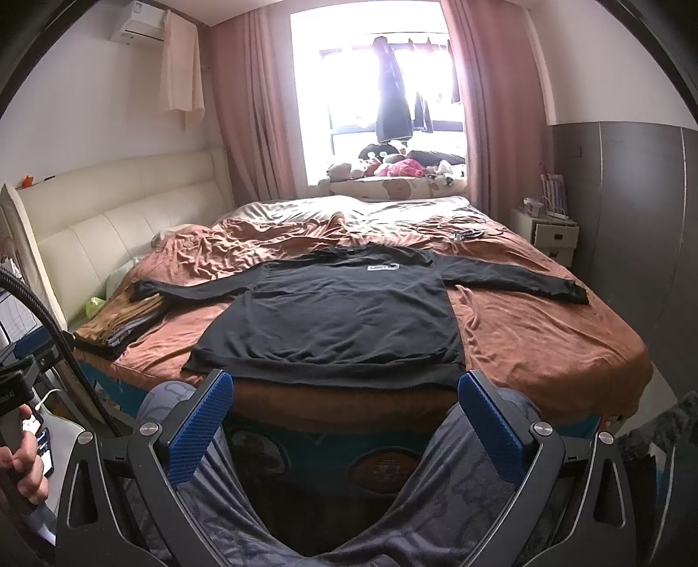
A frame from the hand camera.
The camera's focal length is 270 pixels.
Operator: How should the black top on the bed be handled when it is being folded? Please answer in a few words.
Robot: Gently, smoothing out creases first
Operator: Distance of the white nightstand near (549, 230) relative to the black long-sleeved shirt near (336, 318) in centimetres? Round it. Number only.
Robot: 163
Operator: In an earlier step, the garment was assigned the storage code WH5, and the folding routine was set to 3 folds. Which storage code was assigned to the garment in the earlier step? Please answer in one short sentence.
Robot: The garment was assigned the storage code WH5.
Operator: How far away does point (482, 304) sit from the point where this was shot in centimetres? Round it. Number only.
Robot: 54
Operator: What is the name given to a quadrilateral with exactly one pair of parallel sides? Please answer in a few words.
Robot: A trapezoid, or trapezium
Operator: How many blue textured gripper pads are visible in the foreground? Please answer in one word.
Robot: Two
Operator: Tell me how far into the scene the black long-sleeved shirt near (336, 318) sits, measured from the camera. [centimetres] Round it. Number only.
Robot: 57
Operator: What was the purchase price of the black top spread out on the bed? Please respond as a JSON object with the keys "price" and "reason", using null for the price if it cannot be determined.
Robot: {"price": null, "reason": "The purchase price cannot be determined from the photo."}
